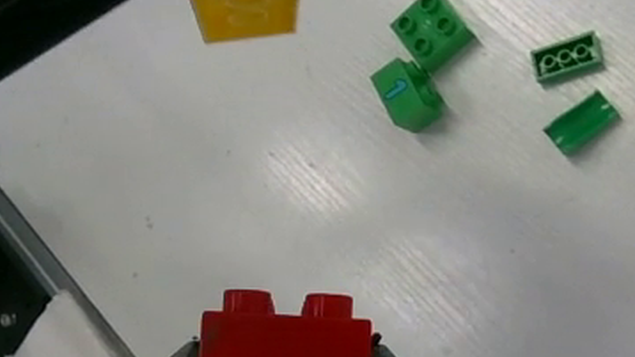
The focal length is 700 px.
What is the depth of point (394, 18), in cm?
40.4
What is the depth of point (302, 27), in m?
0.435
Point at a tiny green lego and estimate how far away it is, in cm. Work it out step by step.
Pixel: (412, 102)
Edge pixels: (389, 65), (427, 125)
Size in the image = sqrt((427 - 389)**2 + (125 - 65)**2) = 71 px
Physical size ~ 3.8 cm
Distance from the camera = focal length * physical size / size in the image = 700 * 3.8 / 71 = 37.5 cm
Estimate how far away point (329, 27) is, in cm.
42.6
